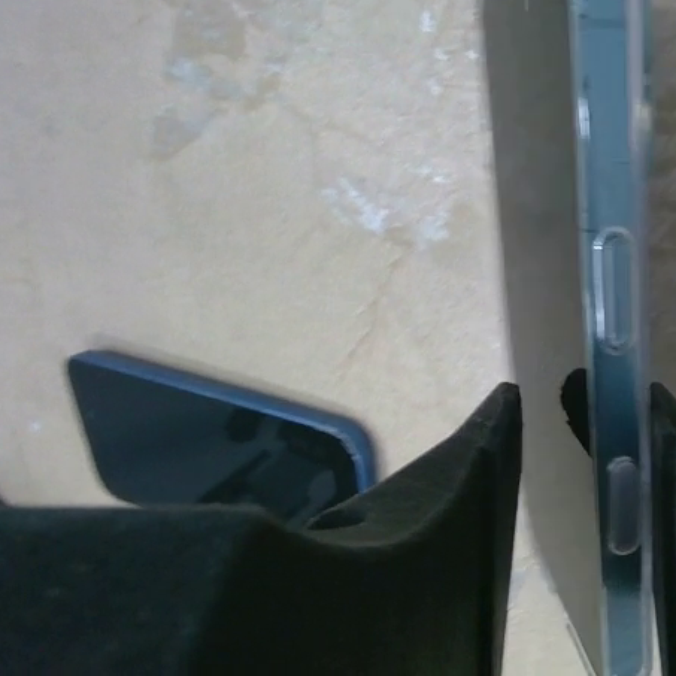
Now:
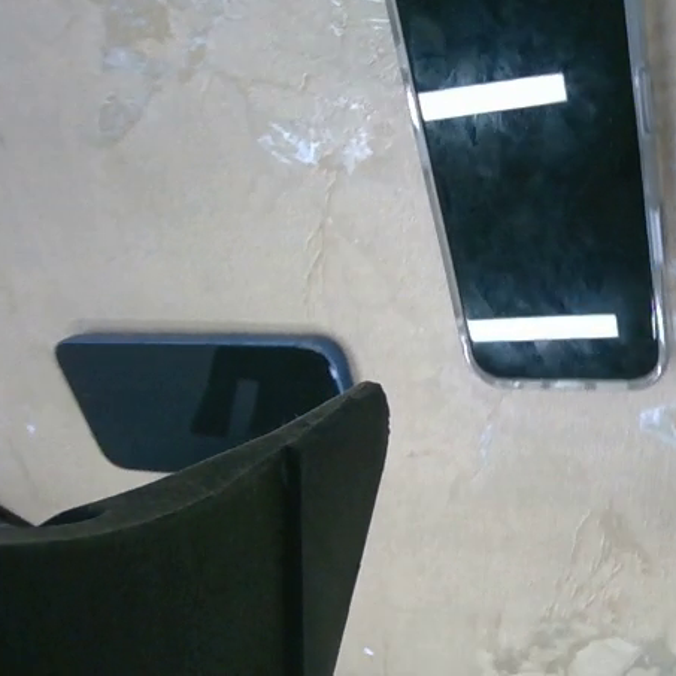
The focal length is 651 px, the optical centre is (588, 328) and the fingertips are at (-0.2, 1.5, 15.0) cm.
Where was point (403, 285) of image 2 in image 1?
[456, 391]
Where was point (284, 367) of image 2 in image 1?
[304, 444]
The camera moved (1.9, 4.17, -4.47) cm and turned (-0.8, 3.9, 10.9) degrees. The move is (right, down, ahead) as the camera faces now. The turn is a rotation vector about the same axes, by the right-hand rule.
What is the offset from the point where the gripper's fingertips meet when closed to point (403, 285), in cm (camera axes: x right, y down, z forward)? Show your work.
Match in image 1: (456, 391)
Lens distortion: small
Without the rotation = (456, 391) rotated by (0.8, -3.9, -10.9) degrees = (423, 411)
Parallax in y = 411 - 285 = 126 px
Pixels from centre = 411 - 328 = 83 px
Depth = (focal length × move down - pixels from centre × move ahead) / parallax = (651 × 4.17 - 83 × (-4.47)) / 126 = (2714.67 - (-371.01)) / 126 = 3085.68 / 126 = 24.5 cm
Right of the camera = (x - centre x) × depth / focal length = (403 - 588) × 24.5 / 651 = -7.0 cm
Down from the camera = (y - centre y) × depth / focal length = (285 - 328) × 24.5 / 651 = -1.6 cm
Offset = (right, down, depth) - fingertips = (-7.0, -1.6, 24.5) - (-0.2, 1.5, 15.0) = (-6.8, -3.1, 9.5) cm
Is that point where the fingertips would close? no
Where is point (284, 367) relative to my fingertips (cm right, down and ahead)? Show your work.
Match in image 1: (304, 444)
Lens distortion: small
Without the rotation = (304, 444) rotated by (0.8, -3.9, -10.9) degrees = (278, 496)
Parallax in y = 496 - 367 = 129 px
Pixels from centre = 496 - 328 = 168 px
Depth = (focal length × move down - pixels from centre × move ahead) / parallax = (651 × 4.17 - 168 × (-4.47)) / 129 = (2714.67 - (-750.96)) / 129 = 3465.63 / 129 = 26.9 cm
Right of the camera = (x - centre x) × depth / focal length = (284 - 588) × 26.9 / 651 = -12.6 cm
Down from the camera = (y - centre y) × depth / focal length = (367 - 328) × 26.9 / 651 = 1.6 cm
Offset = (right, down, depth) - fingertips = (-12.6, 1.6, 26.9) - (-0.2, 1.5, 15.0) = (-12.4, 0.1, 11.9) cm
Is that point where the fingertips would close? no
